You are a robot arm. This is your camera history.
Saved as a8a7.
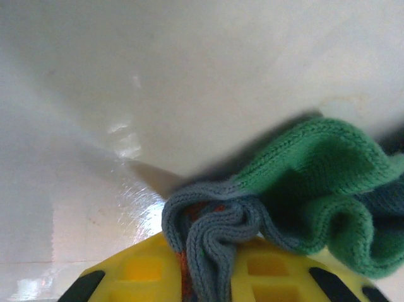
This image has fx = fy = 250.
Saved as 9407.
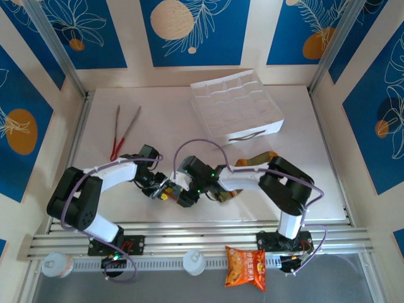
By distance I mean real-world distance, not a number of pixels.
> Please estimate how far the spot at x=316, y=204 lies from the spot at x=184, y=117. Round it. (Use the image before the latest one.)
Estimated: 5 cm.
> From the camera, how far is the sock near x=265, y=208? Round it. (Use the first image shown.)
It's about 7 cm away.
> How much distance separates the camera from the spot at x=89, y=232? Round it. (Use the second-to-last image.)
The camera is 8 cm from the spot at x=89, y=232.
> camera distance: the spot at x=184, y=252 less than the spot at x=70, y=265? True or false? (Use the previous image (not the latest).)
True
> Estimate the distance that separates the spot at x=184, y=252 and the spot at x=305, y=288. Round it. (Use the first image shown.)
approx 3 cm
